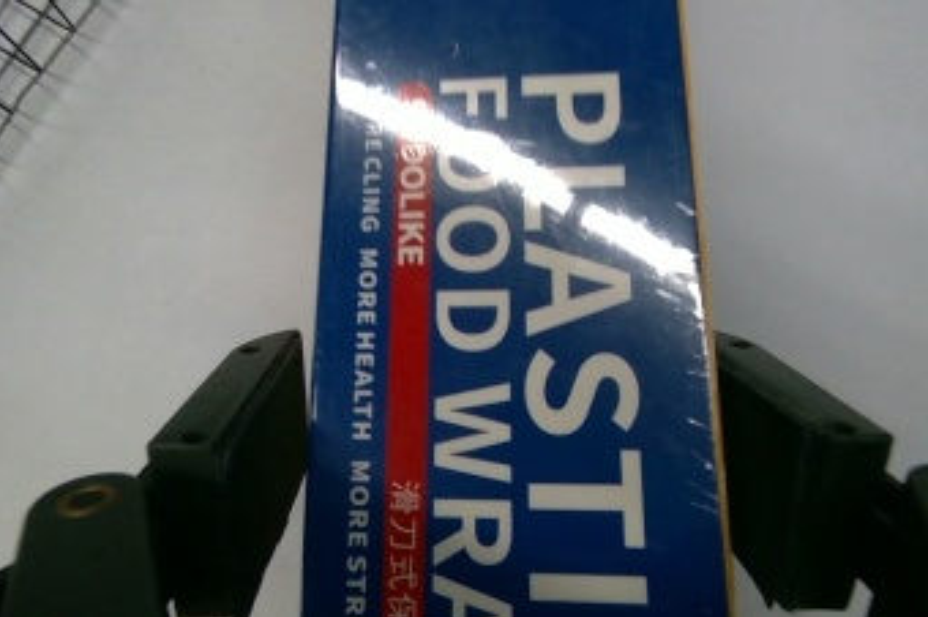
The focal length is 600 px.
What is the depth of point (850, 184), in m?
0.132
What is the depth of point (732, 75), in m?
0.140
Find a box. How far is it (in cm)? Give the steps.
Location: (438, 539)
Endpoints: (317, 327), (708, 327)
Span in pixels = 708 - 317 = 391 px
True span ~ 4.6 cm
Distance = focal length * true span / span in pixels = 600 * 4.6 / 391 = 7.1 cm
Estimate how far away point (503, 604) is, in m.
0.063
